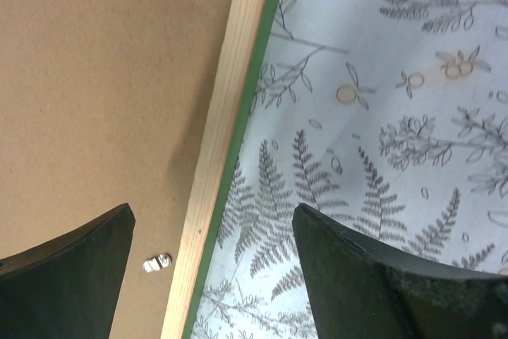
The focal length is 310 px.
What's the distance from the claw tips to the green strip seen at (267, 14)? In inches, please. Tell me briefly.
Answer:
The distance from the fingertips to the green strip seen at (267, 14) is 3.8 inches.
